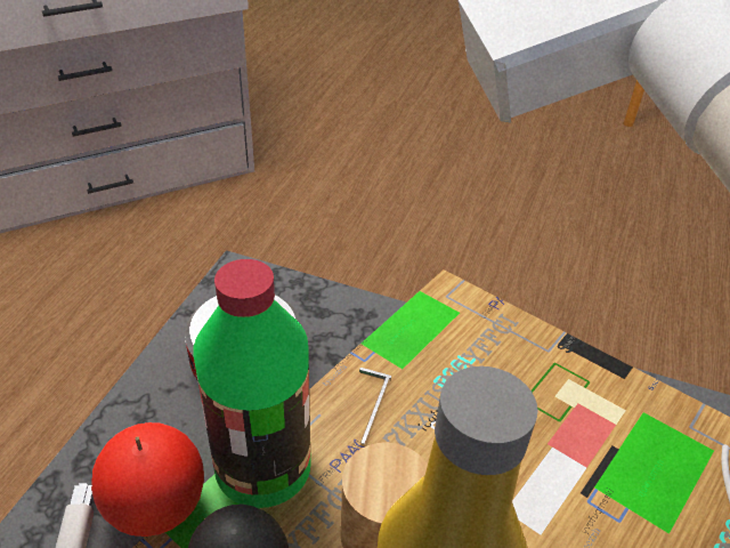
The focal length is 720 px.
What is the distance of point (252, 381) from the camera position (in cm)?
37.2

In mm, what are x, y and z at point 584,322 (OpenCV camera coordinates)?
(458, 102, 1537)

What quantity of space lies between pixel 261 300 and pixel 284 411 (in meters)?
0.073

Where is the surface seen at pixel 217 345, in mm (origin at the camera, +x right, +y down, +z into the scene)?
(-77, 37, 372)

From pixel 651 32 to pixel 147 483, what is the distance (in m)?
0.331

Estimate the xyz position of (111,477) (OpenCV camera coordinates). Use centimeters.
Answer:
(-14.3, 11.5, 39.8)

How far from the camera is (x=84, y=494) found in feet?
1.431

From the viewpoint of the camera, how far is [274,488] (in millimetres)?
437

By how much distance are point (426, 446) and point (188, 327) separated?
0.618 feet

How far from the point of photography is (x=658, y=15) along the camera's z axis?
0.904ft

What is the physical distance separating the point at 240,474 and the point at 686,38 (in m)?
0.322

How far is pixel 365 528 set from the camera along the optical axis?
0.390m

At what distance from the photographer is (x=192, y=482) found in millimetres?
413

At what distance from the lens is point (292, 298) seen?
23.32 inches

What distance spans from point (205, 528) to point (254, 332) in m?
0.111

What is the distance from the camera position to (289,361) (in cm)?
38.0

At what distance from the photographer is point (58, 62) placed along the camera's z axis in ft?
4.761

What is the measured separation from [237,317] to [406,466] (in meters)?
0.131
